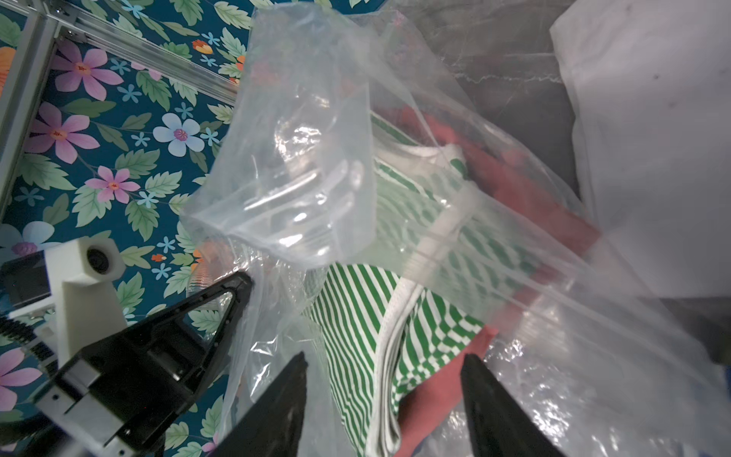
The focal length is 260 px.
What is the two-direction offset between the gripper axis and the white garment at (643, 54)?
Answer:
Right: 13.6 centimetres, up: 10.2 centimetres.
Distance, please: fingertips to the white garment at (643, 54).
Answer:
19.3 centimetres.
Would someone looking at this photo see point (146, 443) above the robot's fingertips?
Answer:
No.
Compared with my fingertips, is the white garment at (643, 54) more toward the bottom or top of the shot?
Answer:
Top.
